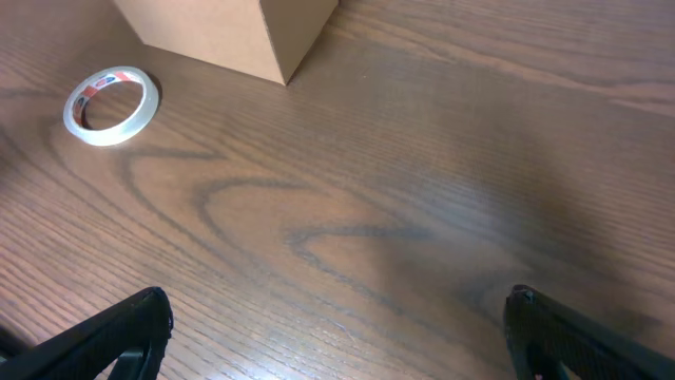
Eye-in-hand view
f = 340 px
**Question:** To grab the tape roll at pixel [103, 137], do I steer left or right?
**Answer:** With the gripper as reference, the tape roll at pixel [103, 137] sits to the left.

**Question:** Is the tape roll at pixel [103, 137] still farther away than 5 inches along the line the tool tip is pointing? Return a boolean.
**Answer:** True

